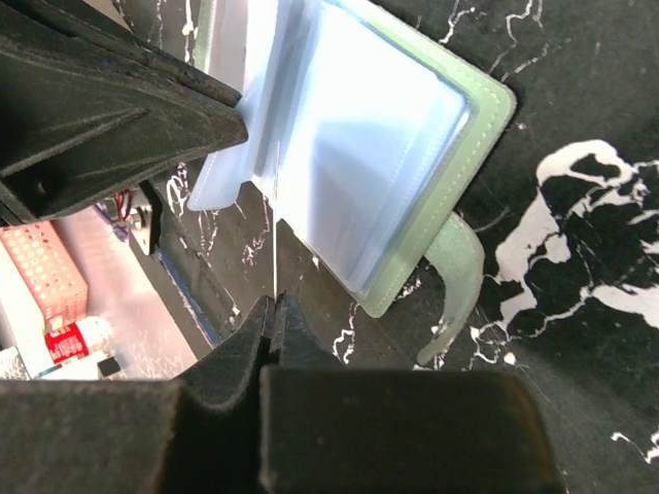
| the surface at [561, 196] depth estimate | 126 millimeters |
| farthest of the surface at [646, 153] and the surface at [501, 137] | the surface at [501, 137] |
| the surface at [513, 214] / the surface at [378, 130] distance | 51 millimeters |
| camera range to the surface at [513, 214] | 137 millimeters |
| the surface at [551, 289] distance from viewpoint | 136 millimeters |
| foreground pick, the surface at [173, 185] vs the surface at [378, 130] | the surface at [378, 130] |
